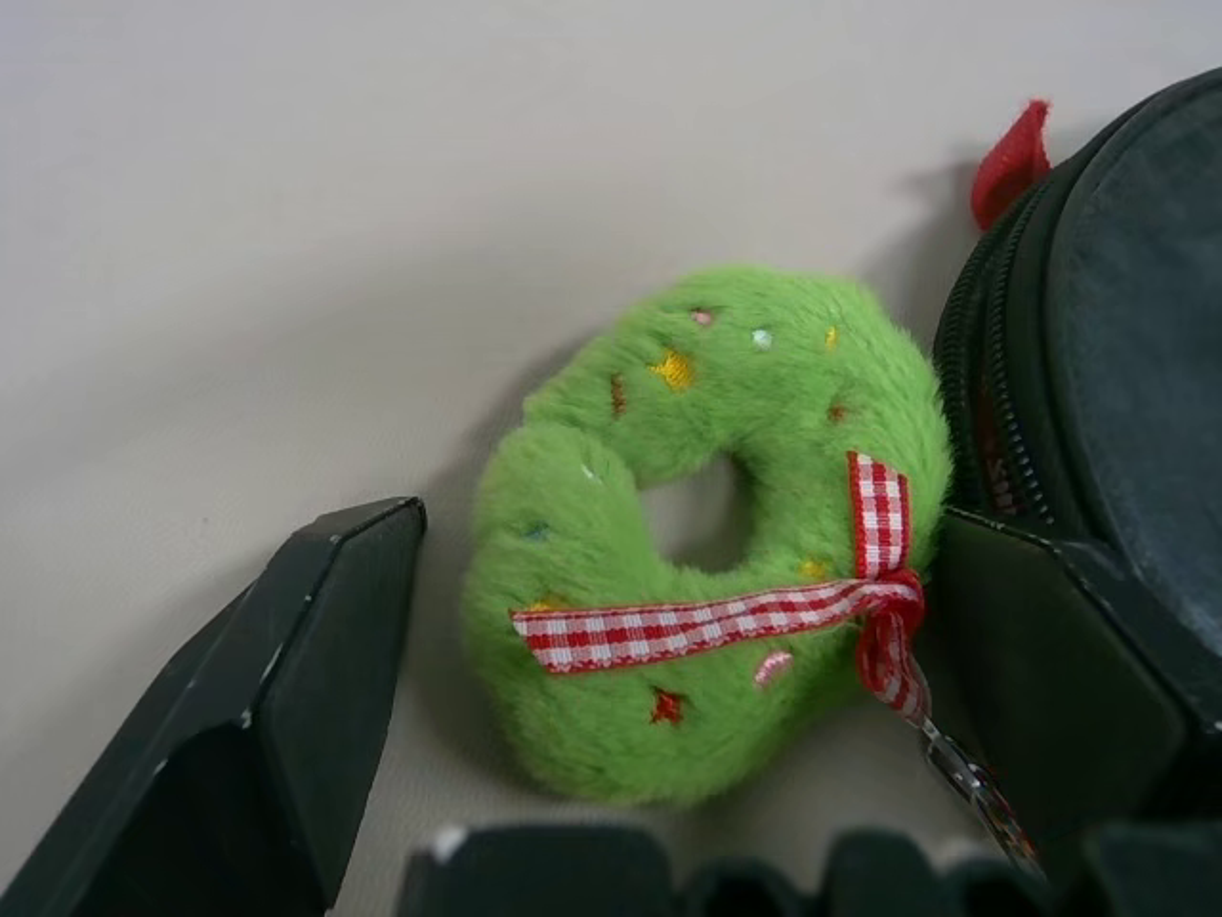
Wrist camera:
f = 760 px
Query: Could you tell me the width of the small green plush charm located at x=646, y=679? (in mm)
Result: 56 millimeters
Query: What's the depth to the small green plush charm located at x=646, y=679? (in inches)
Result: 3.3 inches
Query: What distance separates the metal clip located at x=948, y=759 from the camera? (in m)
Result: 0.091 meters
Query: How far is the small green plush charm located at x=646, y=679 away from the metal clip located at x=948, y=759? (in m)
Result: 0.040 meters
